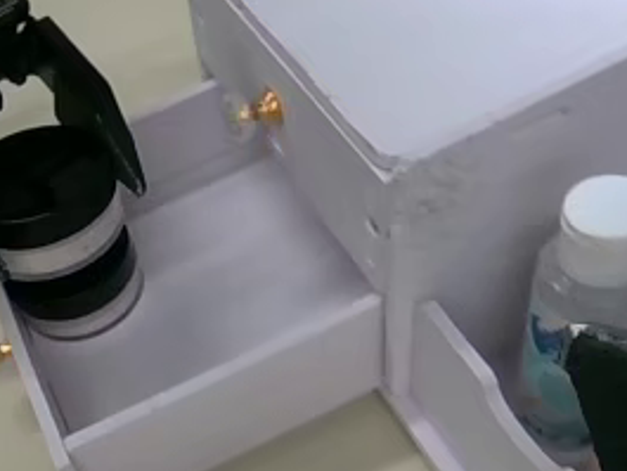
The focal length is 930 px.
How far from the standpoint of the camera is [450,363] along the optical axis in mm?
292

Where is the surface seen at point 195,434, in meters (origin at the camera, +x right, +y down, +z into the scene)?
(-0.040, 0.067, 0.306)

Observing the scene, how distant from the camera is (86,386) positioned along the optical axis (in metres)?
0.349

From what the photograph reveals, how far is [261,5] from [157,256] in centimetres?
12.3

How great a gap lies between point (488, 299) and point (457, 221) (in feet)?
0.142

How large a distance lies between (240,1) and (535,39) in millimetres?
98

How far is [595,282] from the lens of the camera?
25.7 centimetres

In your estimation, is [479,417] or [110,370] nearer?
[479,417]

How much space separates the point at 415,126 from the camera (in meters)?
0.271

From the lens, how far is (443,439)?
1.047 ft

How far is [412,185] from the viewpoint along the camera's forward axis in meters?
0.267

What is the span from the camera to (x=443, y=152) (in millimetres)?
264

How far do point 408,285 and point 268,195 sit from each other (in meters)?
0.121

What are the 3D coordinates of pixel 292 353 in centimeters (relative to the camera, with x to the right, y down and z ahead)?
(-0.7, 3.9, 30.4)

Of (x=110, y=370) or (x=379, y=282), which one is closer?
(x=379, y=282)

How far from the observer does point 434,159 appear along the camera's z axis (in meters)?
0.264

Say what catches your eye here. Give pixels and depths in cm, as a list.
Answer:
- open drawer (199,325): 37.0 cm
